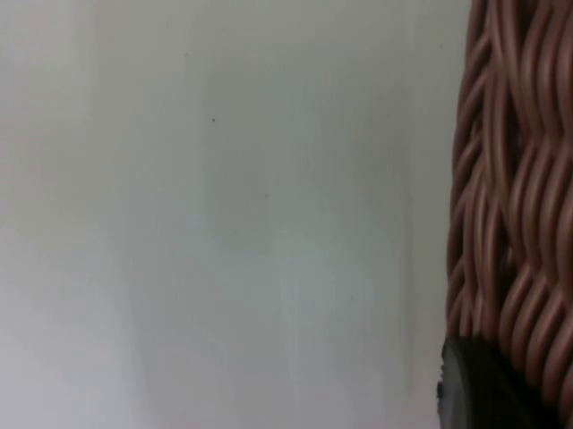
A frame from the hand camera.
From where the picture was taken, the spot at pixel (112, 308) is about 7.4 inches away.
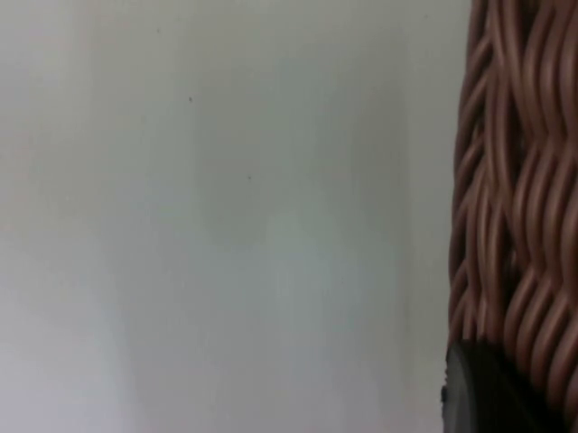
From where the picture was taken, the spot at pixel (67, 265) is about 7.0 inches away.
